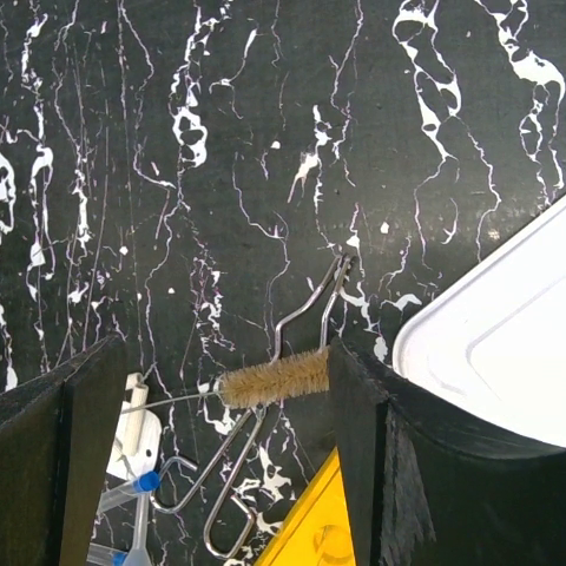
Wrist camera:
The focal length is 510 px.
1. How far do I shift left or right to line up with the small bristle brush seen at (265,383)? Tell me briefly.
Around 0.7 in right.
